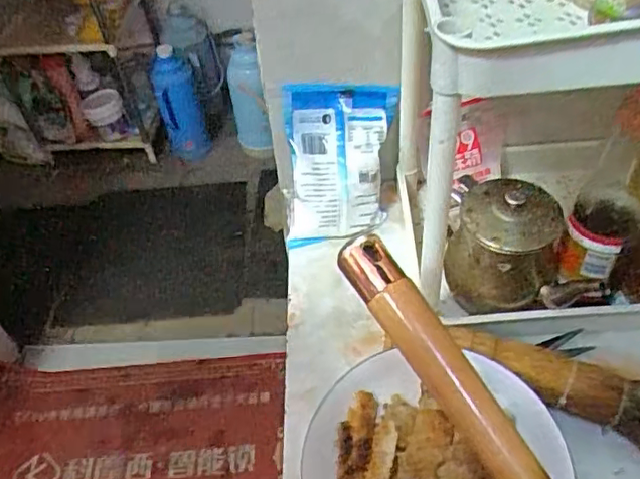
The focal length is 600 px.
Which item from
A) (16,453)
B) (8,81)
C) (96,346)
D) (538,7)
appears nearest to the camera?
(538,7)

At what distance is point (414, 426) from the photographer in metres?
0.453

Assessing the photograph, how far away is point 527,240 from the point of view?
0.480 meters

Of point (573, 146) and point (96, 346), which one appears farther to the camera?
point (96, 346)

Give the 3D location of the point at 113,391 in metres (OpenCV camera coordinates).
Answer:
(-0.465, 0.343, 1.349)

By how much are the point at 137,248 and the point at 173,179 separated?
29.8cm

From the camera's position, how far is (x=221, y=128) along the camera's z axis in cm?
191.0

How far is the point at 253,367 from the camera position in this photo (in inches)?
54.07

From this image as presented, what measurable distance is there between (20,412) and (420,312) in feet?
4.053

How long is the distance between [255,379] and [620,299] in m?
0.958

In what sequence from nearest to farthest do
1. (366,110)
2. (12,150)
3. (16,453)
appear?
(366,110), (16,453), (12,150)

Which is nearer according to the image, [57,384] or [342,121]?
[342,121]

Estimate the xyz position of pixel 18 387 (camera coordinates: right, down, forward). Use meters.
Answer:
(-0.668, 0.329, 1.329)

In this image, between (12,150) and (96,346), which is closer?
(96,346)

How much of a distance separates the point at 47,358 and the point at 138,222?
0.525 meters

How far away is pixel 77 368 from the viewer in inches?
54.94

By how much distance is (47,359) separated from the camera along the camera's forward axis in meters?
1.395

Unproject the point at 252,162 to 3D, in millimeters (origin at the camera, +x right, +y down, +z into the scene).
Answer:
(-214, -242, 1885)

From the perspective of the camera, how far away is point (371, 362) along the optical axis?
1.632 ft

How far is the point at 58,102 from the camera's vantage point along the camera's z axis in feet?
5.688

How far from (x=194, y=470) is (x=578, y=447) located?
3.024ft

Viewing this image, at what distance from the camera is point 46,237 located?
184.6cm

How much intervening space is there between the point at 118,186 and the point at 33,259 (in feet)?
1.149
